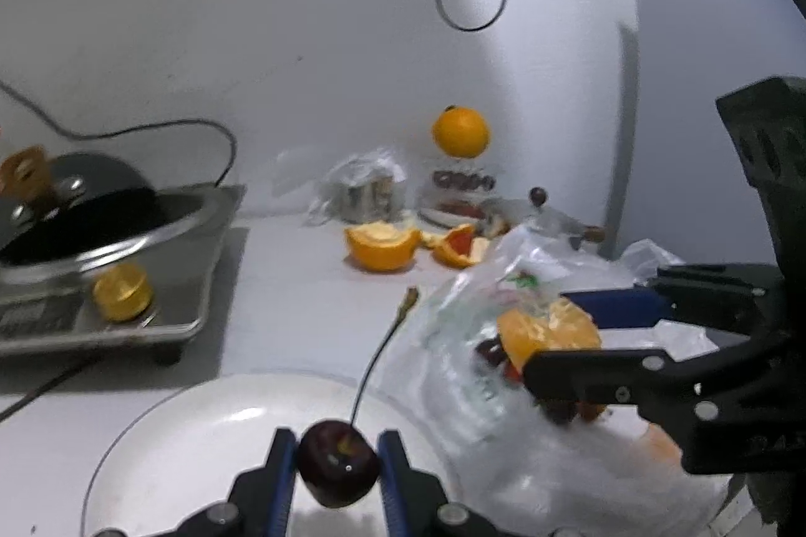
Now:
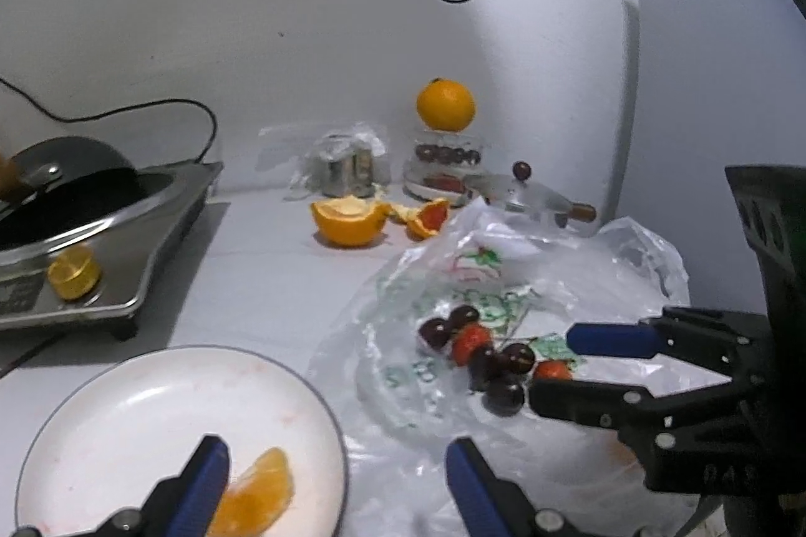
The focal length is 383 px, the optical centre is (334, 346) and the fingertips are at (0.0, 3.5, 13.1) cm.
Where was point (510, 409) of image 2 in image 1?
[567, 420]
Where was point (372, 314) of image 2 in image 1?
[430, 336]
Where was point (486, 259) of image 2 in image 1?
[527, 282]
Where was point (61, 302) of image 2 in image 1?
[108, 323]
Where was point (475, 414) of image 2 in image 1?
[538, 426]
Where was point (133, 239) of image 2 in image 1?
[177, 260]
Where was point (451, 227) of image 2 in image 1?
[496, 253]
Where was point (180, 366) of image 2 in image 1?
[249, 392]
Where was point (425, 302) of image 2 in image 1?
[474, 324]
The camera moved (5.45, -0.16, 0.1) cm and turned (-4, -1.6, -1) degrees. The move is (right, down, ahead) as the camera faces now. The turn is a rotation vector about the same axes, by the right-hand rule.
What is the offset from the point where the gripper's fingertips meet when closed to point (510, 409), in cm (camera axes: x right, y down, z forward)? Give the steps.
In image 1: (567, 420)
Lens distortion: too large to triangulate
Depth by eye ≈ 23.1 cm
Right of the camera ≈ 11.6 cm
Down from the camera ≈ 4.2 cm
Offset = (right, down, depth) - fingertips = (11.6, 4.2, 23.1) - (0.0, 3.5, 13.1) = (11.6, 0.7, 10.0) cm
Is that point where the fingertips would close? no
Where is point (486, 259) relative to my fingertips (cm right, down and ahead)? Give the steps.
In image 1: (527, 282)
Lens distortion: too large to triangulate
Depth by eye ≈ 30.4 cm
Right of the camera ≈ 13.1 cm
Down from the camera ≈ -7.5 cm
Offset = (right, down, depth) - fingertips = (13.1, -7.5, 30.4) - (0.0, 3.5, 13.1) = (13.1, -11.0, 17.3) cm
Is that point where the fingertips would close? no
